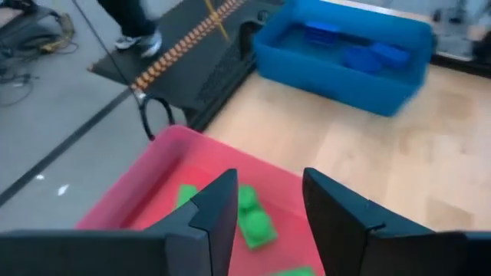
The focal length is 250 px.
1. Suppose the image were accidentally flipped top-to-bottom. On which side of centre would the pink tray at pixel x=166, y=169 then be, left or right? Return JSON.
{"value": "left"}
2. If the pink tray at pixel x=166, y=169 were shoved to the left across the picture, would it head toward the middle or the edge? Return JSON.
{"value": "the edge"}
